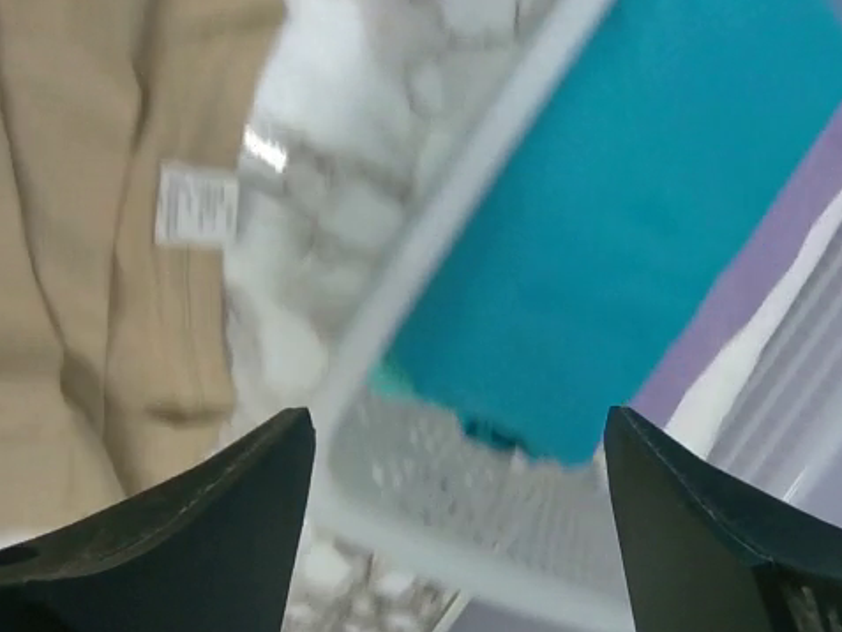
Suppose the arm on whichever side of the frame is closer handles the cloth near 685,115. Is that the right-side arm?
Answer: yes
If the gripper is at the image centre, which way, left or right, must it move in the image to reach the cloth near 685,115?
Answer: right
